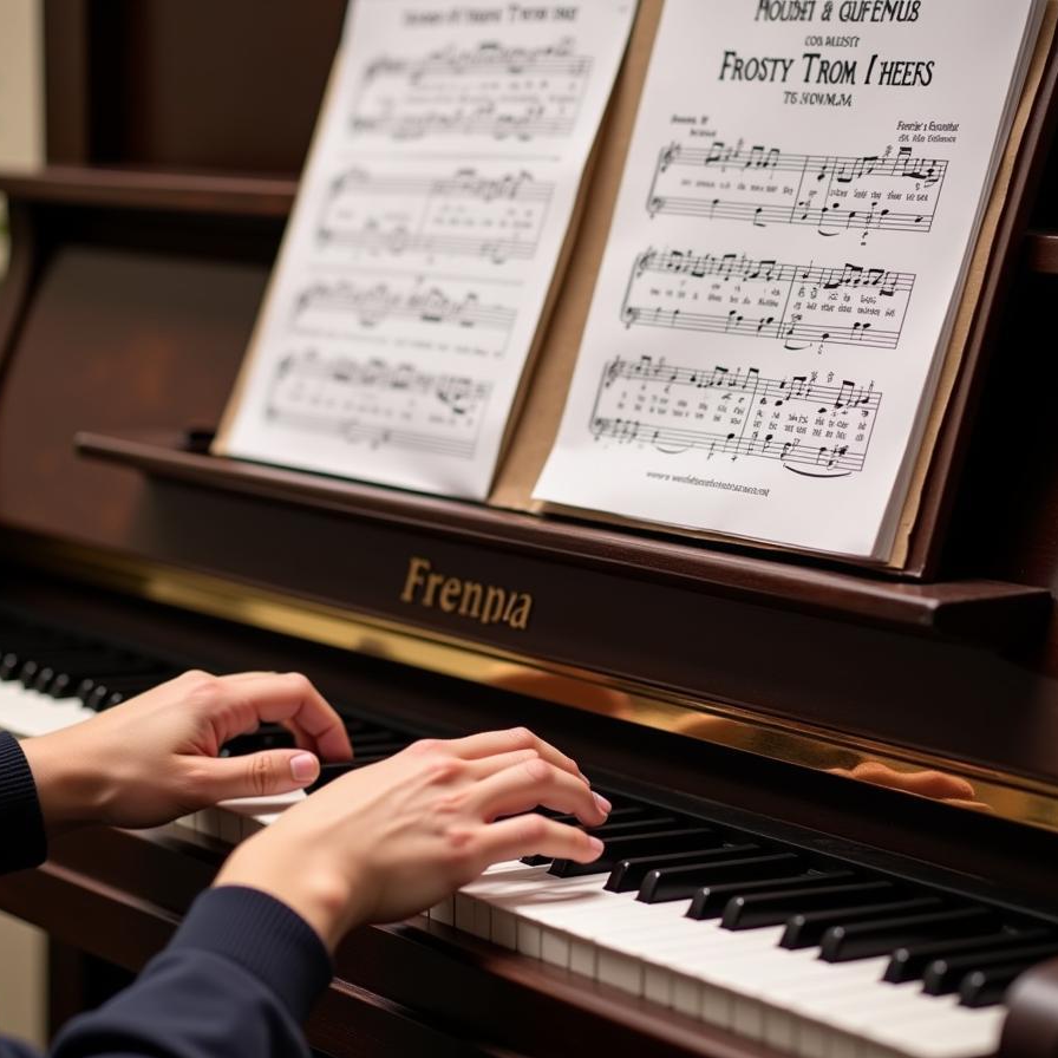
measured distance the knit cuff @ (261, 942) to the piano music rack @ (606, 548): 0.4 meters
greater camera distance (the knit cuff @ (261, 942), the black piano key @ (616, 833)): the black piano key
